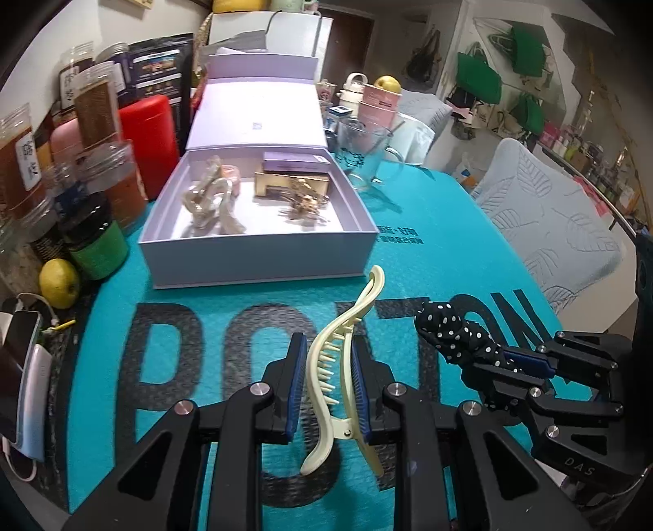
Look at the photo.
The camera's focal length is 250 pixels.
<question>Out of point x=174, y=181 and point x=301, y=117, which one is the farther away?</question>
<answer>point x=301, y=117</answer>
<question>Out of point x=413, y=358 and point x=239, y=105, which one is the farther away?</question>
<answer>point x=239, y=105</answer>
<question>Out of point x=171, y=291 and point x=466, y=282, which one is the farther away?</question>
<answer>point x=466, y=282</answer>
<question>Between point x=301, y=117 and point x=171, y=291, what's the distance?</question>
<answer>33.9 cm</answer>
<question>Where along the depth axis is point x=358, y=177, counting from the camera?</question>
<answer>36.7 cm</answer>
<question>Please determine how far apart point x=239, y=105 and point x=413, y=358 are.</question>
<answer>44.9 cm</answer>
